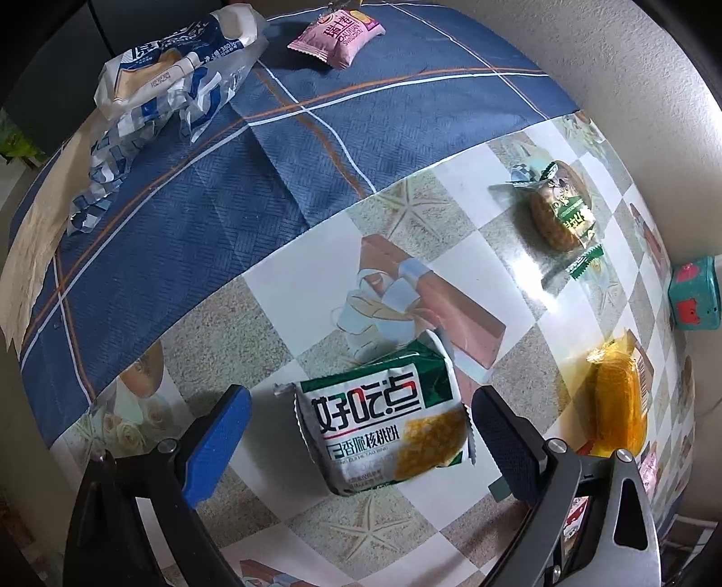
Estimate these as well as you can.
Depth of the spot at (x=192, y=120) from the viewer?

0.11 meters

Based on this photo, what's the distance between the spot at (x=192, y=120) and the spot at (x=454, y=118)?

0.18 meters

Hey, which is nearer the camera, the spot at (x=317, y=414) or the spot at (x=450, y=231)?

the spot at (x=317, y=414)

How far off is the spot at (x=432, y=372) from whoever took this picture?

0.10 meters

